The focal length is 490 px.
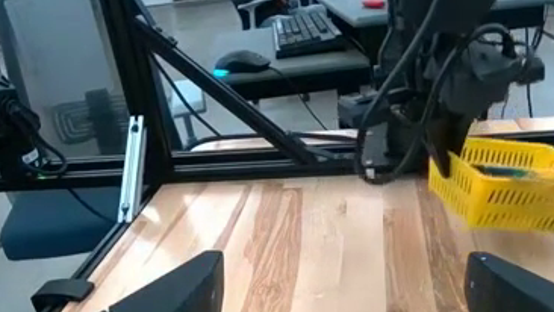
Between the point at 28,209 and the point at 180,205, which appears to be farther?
the point at 28,209

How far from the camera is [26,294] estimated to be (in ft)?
6.442

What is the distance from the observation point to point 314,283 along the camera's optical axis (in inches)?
18.54

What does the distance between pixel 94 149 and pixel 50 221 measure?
1.566 ft

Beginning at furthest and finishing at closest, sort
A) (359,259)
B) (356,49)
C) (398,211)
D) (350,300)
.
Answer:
(356,49) → (398,211) → (359,259) → (350,300)

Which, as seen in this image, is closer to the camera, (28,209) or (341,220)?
(341,220)

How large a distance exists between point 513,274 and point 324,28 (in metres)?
1.187

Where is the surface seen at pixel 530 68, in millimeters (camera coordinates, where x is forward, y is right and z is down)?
(418, 219, -75)

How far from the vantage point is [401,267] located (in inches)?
18.76

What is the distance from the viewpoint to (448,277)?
451mm

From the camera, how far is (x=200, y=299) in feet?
0.285

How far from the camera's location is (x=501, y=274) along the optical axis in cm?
8.7

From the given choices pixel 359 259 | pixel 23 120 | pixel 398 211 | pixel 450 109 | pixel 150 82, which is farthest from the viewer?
pixel 23 120

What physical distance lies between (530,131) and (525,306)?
2.396 feet

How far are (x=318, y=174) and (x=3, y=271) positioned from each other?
6.473ft

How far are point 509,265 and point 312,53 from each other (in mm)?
1057

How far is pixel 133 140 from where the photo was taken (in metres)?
0.690

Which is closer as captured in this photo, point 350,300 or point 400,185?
point 350,300

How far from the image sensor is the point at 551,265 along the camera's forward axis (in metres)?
0.446

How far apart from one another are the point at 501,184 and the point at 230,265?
281 mm

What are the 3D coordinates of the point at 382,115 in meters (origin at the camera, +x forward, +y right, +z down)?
(0.418, 0.090, -0.034)

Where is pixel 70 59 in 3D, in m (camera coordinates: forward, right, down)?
(1.749, -0.708, -0.328)

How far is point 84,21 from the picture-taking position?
5.848ft
